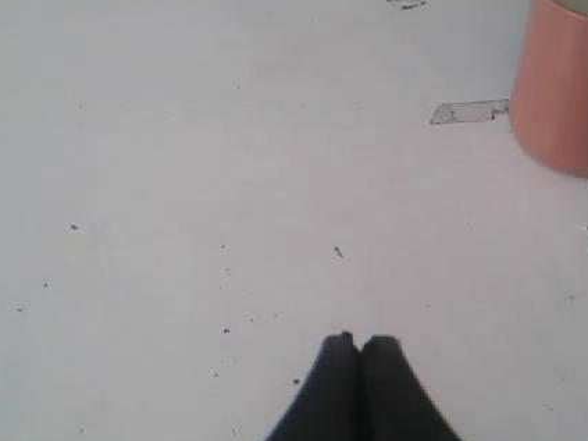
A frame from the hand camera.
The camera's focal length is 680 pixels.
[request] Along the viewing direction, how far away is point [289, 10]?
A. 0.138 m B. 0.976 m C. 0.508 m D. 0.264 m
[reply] C
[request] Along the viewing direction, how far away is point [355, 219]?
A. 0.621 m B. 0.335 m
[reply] B
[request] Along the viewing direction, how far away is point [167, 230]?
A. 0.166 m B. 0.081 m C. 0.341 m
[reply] C
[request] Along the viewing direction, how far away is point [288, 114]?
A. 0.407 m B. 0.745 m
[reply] A
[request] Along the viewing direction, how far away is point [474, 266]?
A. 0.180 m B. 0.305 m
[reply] B
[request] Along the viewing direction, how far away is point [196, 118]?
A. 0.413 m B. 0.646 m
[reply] A
